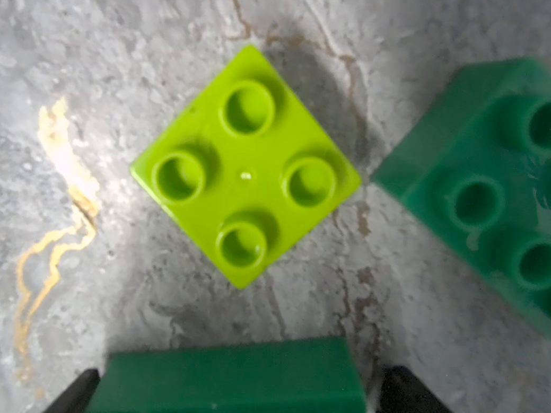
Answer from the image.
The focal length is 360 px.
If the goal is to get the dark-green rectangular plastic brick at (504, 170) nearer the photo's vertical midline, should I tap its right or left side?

right

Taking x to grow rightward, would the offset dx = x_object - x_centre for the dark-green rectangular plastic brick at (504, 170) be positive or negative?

positive

